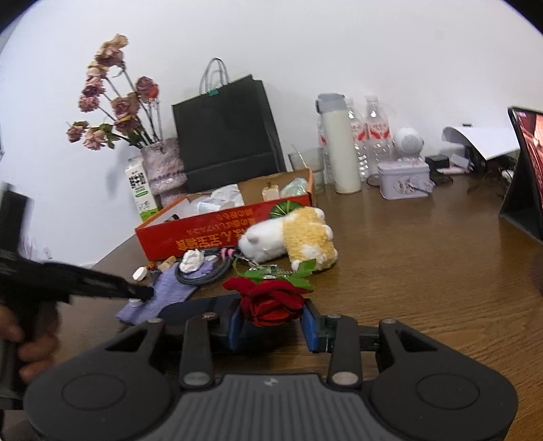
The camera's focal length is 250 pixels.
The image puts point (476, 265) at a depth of 21.4cm.
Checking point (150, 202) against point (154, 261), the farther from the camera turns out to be point (150, 202).
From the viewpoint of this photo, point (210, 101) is 54.6cm away.
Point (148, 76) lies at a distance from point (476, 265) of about 93.7cm.
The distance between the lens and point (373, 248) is 30.9cm.
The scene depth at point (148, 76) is 60.9cm.
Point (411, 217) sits 36.1cm from the camera.
